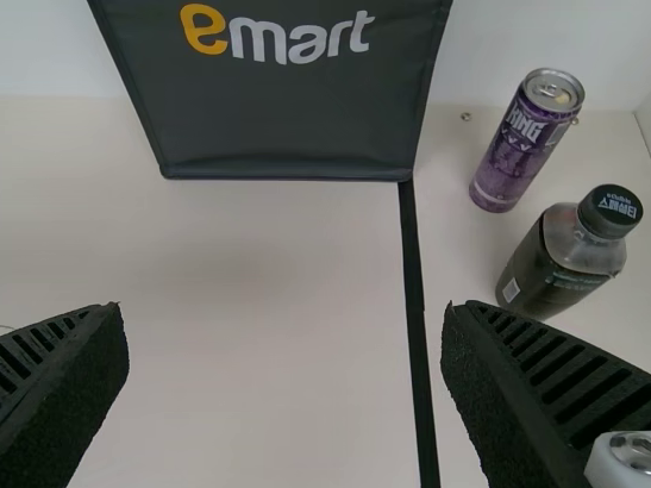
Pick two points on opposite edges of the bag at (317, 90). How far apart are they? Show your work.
True span: about 28.0 cm
Edge pixels: (129, 90), (427, 90)
Apparent span = 427 - 129 = 298 px
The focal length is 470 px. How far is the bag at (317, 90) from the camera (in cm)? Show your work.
Depth = focal length * true span / apparent span = 470 * 28.0 / 298 = 44.2 cm
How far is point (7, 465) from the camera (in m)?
0.068
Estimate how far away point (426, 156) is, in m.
0.569
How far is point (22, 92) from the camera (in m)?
0.597
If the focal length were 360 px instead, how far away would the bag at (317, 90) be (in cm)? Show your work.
Depth = focal length * true span / apparent span = 360 * 28.0 / 298 = 33.8 cm
